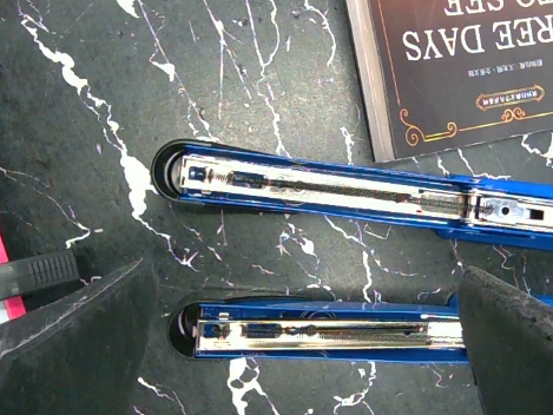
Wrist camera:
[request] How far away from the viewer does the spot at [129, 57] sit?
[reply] Approx. 23.3 centimetres
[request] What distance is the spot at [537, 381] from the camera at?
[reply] Approx. 9.4 centimetres
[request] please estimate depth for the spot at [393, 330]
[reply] Approx. 22.9 centimetres
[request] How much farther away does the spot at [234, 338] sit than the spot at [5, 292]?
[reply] Approx. 3.3 centimetres
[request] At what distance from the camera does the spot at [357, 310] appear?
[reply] Approx. 23.1 centimetres
